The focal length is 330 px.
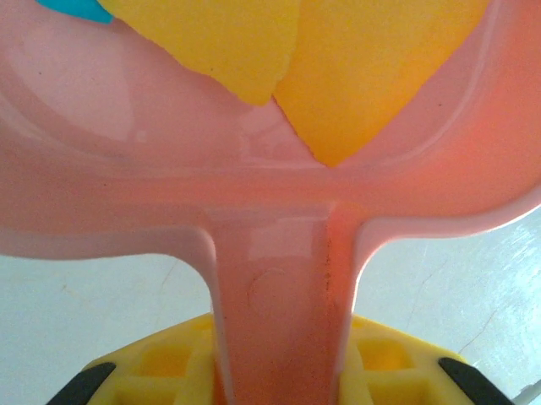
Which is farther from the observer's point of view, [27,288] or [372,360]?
[27,288]

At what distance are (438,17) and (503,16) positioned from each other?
0.67 inches

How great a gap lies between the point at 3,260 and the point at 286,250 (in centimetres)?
15.3

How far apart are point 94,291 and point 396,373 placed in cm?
15.0

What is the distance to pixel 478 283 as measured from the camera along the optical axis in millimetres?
213

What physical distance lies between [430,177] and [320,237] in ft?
0.114

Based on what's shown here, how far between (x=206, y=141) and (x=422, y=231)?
5.3cm

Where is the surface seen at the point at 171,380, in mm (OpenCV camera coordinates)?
(-18, 33, 60)

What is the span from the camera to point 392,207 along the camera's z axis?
6.8cm

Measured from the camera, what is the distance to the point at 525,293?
0.224 m

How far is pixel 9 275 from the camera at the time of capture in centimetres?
15.2

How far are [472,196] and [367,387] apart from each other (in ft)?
0.145

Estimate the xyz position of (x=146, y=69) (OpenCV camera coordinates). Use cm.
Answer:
(-3.0, -3.2, 7.9)

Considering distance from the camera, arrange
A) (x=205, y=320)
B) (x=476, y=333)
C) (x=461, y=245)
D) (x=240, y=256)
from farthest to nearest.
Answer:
(x=476, y=333) > (x=461, y=245) > (x=205, y=320) > (x=240, y=256)

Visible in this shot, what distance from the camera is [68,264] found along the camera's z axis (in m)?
0.157

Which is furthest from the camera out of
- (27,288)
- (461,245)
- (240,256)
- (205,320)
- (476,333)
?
(476,333)

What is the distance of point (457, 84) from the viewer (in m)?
0.083

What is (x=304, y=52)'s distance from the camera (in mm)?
74

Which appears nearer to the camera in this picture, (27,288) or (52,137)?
(52,137)

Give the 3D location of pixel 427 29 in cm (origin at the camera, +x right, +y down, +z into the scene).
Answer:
(3.6, -4.0, 7.6)

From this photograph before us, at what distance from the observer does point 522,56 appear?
2.97 inches

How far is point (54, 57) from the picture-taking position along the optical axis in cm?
7.5

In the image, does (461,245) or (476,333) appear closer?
(461,245)
